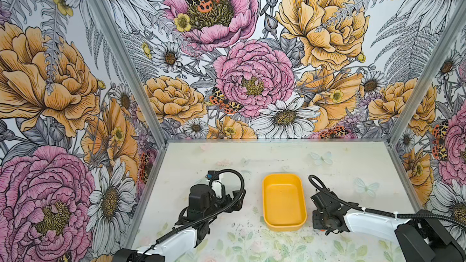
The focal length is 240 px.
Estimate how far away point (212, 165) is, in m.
1.140
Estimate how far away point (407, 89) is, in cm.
106.2
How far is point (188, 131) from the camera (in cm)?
123.9
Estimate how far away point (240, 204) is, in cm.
82.4
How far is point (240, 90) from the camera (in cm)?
106.1
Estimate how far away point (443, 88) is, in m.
0.926
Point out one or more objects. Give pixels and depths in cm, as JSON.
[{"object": "yellow plastic bin", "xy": [284, 206], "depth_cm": 99.6}]
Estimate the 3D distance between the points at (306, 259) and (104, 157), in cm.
79.2
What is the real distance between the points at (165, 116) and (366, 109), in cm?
95.7
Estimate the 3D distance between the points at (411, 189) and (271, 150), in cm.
67.9
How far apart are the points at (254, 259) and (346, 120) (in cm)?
77.5
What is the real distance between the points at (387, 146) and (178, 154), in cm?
106.9
